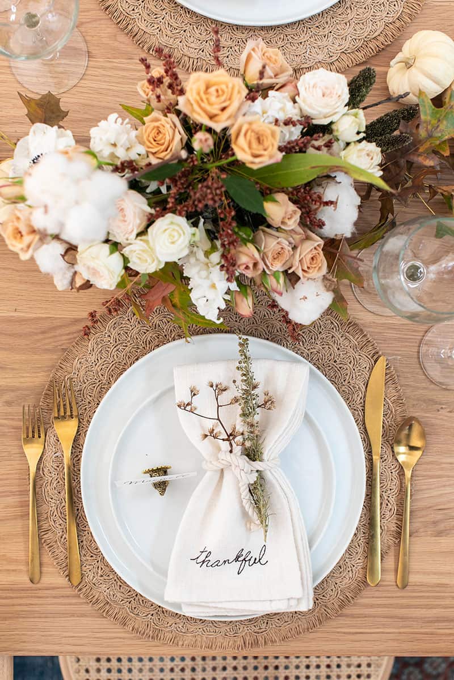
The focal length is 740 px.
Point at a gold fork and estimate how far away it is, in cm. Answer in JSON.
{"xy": [66, 441], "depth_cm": 73.3}
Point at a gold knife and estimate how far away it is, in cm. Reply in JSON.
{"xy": [375, 444], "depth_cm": 74.5}
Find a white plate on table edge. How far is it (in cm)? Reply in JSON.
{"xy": [134, 403], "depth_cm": 73.4}
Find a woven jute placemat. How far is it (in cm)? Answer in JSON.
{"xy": [108, 367], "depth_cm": 74.1}
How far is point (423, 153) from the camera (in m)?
0.66
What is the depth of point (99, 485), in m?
0.73
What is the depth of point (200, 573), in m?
0.71
